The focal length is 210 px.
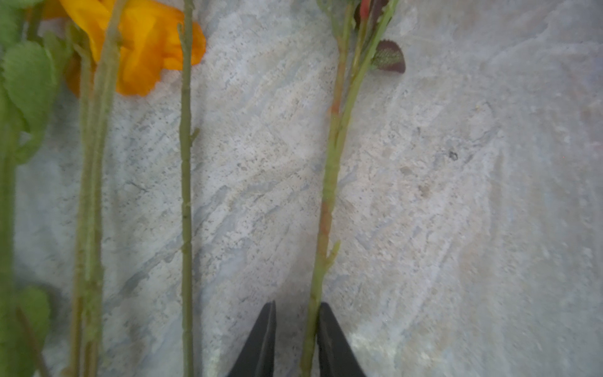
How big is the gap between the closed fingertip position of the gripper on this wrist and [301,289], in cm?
1.1

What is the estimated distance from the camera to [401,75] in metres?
0.12

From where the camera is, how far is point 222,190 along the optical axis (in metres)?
0.11

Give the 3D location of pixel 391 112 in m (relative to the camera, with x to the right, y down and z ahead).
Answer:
(0.054, -0.043, 0.120)

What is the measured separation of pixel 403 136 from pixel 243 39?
0.348 feet

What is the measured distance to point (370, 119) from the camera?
0.389 ft

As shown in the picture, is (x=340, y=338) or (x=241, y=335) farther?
(x=241, y=335)

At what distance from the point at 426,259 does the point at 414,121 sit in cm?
7.1

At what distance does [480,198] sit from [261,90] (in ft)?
0.43

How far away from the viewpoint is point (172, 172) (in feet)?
0.36

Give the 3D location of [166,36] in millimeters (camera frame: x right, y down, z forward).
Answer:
(-66, -74, 107)

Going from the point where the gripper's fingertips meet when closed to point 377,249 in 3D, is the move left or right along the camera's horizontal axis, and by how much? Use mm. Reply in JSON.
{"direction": "right", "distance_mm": 42}

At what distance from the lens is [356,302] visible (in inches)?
4.02

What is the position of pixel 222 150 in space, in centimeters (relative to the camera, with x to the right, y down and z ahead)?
(-3.9, -2.1, 11.2)

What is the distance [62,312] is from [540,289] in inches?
9.12

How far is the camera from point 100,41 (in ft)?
0.34

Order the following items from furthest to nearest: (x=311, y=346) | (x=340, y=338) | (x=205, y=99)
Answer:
(x=205, y=99), (x=311, y=346), (x=340, y=338)

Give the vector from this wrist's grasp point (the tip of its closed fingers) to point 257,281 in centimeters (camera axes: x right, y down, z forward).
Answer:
(-1.8, -1.1, 0.7)

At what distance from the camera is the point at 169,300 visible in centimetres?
9.8

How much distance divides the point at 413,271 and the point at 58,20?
22.9 centimetres

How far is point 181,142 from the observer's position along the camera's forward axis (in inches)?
4.28

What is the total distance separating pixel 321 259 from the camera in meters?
0.10

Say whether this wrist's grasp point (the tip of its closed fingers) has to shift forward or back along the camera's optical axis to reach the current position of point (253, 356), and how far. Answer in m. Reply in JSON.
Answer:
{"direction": "back", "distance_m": 0.030}

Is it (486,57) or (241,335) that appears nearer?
(241,335)

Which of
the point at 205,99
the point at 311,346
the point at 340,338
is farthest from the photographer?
the point at 205,99

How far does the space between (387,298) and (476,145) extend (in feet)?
0.31

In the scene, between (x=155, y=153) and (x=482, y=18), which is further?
(x=482, y=18)
